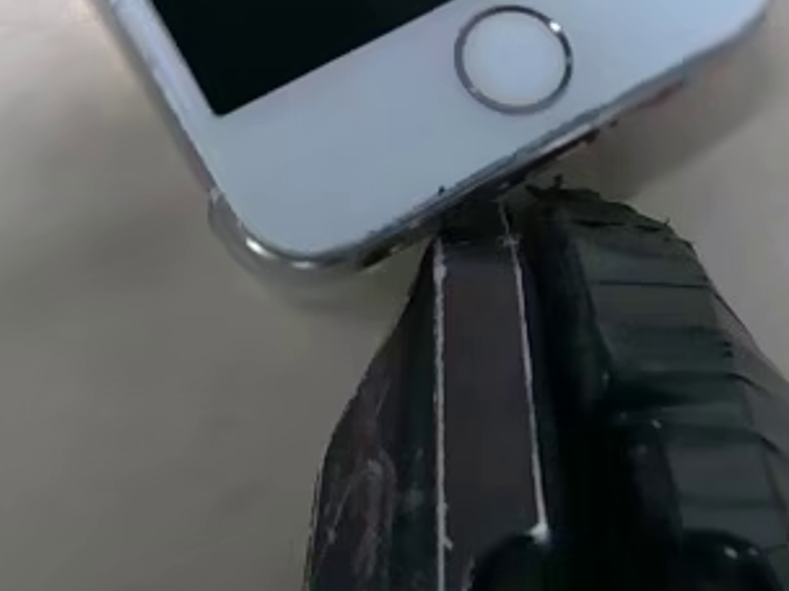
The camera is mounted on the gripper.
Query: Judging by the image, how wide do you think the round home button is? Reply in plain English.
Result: For the round home button, the width is 0.4 inches.
